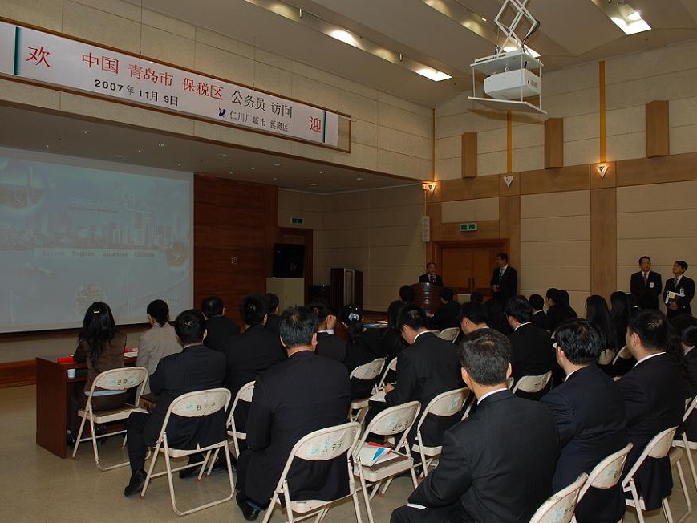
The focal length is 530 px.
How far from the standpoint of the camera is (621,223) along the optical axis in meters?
9.25

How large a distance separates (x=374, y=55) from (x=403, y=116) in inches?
83.3

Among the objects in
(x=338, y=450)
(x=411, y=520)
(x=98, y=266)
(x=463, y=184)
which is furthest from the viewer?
(x=463, y=184)

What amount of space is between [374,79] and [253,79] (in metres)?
2.63

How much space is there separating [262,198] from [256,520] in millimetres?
9848

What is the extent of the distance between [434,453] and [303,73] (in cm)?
736

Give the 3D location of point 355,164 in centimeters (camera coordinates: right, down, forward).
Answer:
(14, -181, 995)

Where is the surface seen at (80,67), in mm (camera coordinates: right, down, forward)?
(-3046, -2205, 6181)

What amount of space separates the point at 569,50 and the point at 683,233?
355 cm

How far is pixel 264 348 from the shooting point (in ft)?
12.2

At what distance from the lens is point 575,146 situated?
9.73 m

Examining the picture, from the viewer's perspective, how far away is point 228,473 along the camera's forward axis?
11.2 ft

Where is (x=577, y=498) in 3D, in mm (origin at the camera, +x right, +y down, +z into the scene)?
(832, 859, 1909)

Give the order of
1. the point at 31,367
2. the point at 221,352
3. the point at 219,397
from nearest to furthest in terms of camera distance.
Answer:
the point at 219,397
the point at 221,352
the point at 31,367

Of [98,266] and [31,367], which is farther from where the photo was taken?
[98,266]

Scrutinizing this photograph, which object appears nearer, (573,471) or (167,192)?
(573,471)

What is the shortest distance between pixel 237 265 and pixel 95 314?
25.9ft

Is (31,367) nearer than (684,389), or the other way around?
(684,389)

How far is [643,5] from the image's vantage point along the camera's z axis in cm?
725

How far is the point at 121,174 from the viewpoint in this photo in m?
9.59

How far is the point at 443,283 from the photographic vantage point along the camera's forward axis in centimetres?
1155

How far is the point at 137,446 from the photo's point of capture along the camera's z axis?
3.47 meters

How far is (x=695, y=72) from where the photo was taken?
853cm
